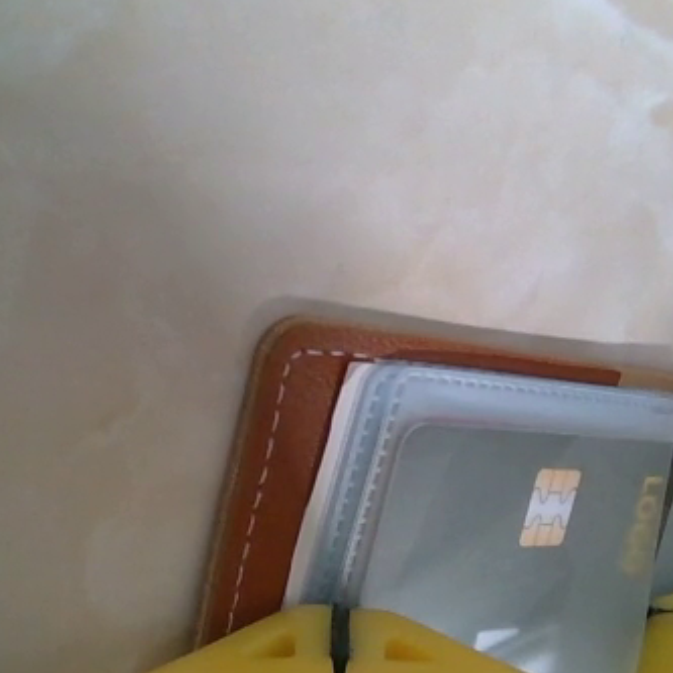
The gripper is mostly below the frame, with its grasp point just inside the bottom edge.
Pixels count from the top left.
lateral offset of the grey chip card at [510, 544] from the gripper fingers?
Right 2 centimeters
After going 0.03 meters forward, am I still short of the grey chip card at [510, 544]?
No
